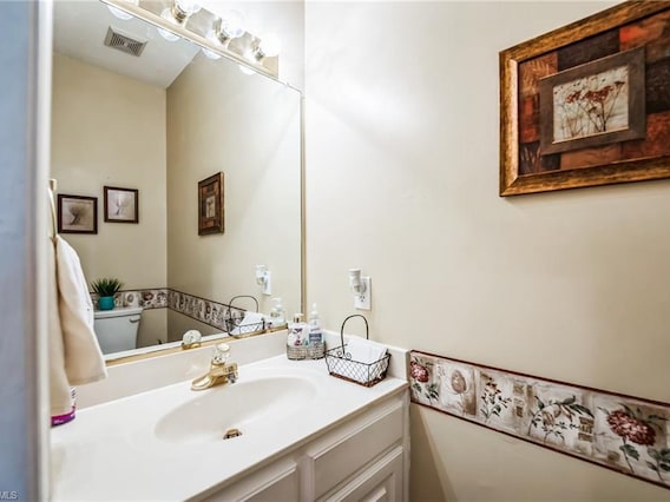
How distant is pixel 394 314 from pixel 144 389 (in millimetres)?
832

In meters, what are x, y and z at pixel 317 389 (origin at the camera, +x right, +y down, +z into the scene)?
(-0.05, 0.45, 1.08)

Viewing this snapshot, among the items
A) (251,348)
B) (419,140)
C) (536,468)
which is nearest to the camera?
(536,468)

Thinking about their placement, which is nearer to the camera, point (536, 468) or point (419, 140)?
point (536, 468)

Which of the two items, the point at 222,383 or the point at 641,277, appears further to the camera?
the point at 222,383

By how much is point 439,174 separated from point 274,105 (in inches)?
32.8

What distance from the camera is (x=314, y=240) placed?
148cm

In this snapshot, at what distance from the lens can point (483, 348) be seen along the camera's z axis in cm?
97

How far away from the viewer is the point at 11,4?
32cm

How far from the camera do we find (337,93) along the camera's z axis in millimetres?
1368

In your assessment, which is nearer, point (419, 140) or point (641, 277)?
point (641, 277)

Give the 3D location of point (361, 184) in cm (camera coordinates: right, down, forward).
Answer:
(10, -25, 127)

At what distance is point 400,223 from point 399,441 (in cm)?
73

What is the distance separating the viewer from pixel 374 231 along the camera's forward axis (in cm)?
123

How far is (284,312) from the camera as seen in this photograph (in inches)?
58.0

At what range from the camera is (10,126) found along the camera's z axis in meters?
0.33

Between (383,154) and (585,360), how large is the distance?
2.79ft

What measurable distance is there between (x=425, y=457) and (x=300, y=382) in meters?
0.49

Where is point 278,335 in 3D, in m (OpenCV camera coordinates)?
(-0.23, 0.35, 1.41)

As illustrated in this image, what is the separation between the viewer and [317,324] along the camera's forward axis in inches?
53.9

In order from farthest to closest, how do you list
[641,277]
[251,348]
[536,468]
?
[251,348]
[536,468]
[641,277]

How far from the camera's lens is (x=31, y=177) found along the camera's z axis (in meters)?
0.34

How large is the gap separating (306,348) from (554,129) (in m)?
1.11
